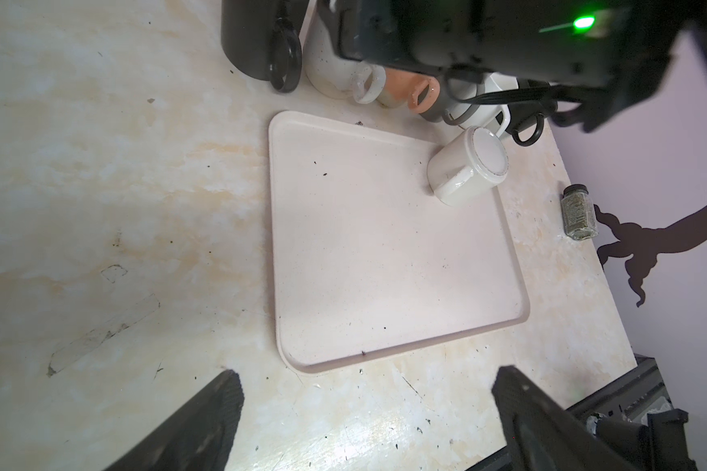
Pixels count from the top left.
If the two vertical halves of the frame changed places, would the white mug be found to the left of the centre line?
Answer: Yes
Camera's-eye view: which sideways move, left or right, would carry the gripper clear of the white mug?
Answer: Left
